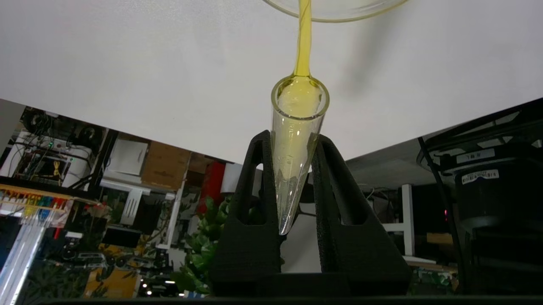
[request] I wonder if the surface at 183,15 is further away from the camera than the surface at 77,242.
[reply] no
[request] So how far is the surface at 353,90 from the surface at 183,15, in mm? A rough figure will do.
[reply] 151 millimetres
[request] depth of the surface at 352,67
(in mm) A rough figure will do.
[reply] 218 millimetres
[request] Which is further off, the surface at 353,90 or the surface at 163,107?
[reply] the surface at 163,107
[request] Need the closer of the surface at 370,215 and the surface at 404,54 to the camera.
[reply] the surface at 370,215
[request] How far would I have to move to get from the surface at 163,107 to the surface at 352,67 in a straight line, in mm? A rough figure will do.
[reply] 225 millimetres
